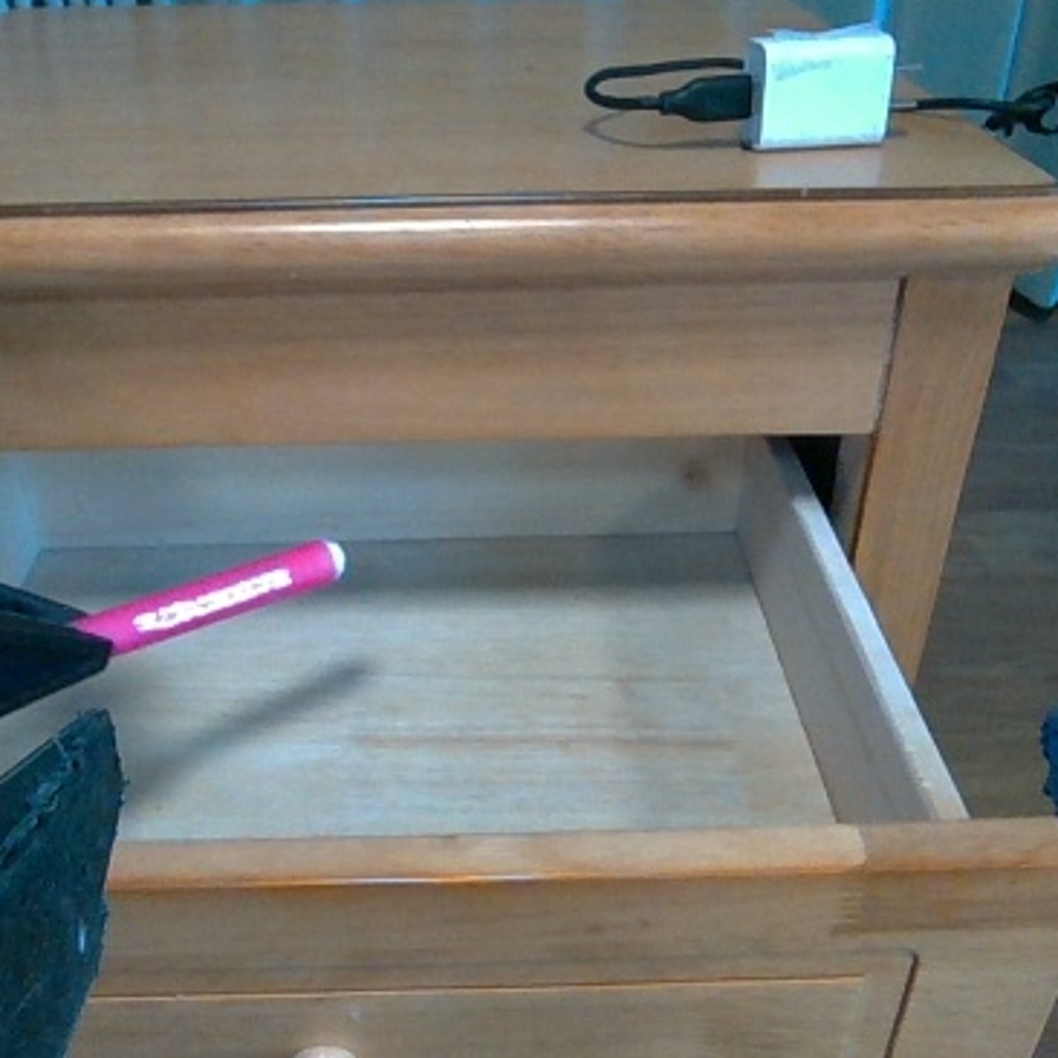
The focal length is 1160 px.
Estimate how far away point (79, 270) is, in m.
0.362
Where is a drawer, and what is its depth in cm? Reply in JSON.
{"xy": [744, 903], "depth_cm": 25.9}
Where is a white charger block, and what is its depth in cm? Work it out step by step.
Location: (819, 79)
Edge pixels: (816, 32), (822, 145)
Span in the image = sqrt((822 - 816)**2 + (145 - 32)**2) = 113 px
Actual span ~ 3.8 cm
Depth = focal length * actual span / span in the image = 1160 * 3.8 / 113 = 39.0 cm
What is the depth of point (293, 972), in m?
0.270
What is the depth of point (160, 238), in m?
0.360
